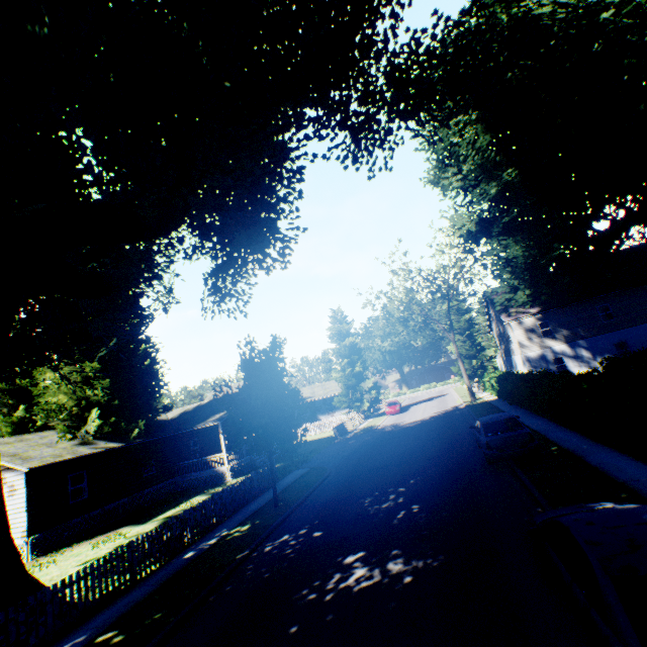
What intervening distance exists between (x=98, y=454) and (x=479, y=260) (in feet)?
115

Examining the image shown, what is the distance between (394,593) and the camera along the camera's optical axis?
669 centimetres

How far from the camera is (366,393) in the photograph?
147ft

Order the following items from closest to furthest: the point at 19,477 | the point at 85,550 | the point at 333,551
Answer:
the point at 333,551 → the point at 85,550 → the point at 19,477

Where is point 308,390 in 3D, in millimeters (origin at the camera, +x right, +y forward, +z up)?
(-2382, 52562, -10923)

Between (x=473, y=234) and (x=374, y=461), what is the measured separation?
2372 cm

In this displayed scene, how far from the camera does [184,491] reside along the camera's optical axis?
2448 cm

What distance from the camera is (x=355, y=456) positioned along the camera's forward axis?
70.3 ft

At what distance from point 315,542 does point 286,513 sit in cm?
356

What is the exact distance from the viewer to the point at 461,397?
39.8 metres

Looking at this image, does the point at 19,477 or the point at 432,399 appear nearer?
the point at 19,477

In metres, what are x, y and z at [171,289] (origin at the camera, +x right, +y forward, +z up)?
(-12.76, 27.14, 2.84)

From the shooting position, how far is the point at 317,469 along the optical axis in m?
19.9

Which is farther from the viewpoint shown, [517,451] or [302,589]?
[517,451]

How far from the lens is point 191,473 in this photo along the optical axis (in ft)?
83.5

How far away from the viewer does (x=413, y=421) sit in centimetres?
3097

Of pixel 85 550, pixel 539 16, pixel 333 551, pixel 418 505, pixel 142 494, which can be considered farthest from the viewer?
pixel 142 494

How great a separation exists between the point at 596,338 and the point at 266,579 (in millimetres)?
34083

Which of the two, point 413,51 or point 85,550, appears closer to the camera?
point 413,51

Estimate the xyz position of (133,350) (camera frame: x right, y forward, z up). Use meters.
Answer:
(-16.44, 28.06, -2.32)

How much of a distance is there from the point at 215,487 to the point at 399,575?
19389mm

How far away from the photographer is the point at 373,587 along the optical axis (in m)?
7.07

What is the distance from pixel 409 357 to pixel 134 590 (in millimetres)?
73198
